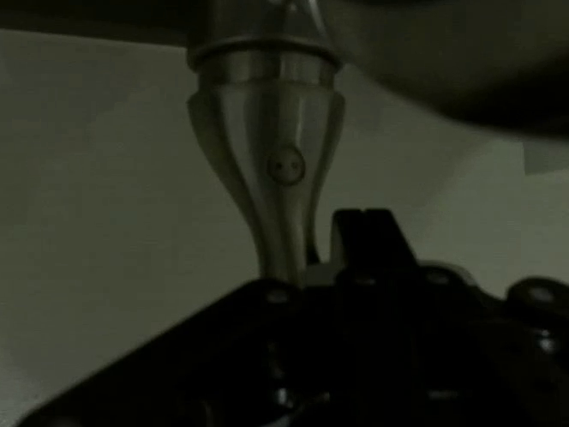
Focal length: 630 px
**Depth of the surface at <506, 261> from the viewer in cm? A rough figure will do.**
The camera is 34cm from the surface at <506, 261>.

**distance from camera to the surface at <366, 165> in cm? A rough figure will do.**
32cm or so.

**What's the camera depth reading for the surface at <170, 200> in cm? A rough figure will do.**
That's 29cm.

**depth check: the surface at <2, 321> vs the surface at <245, 128>, which is farther**
The more distant is the surface at <2, 321>.

**How far away does the surface at <140, 91> sit from the point where this was shot in cm? A rough figure will do.**
29cm from the camera.

**Need depth of the surface at <84, 143> from the camera. Answer in cm. A rough figure will do.**
It's 28cm away.

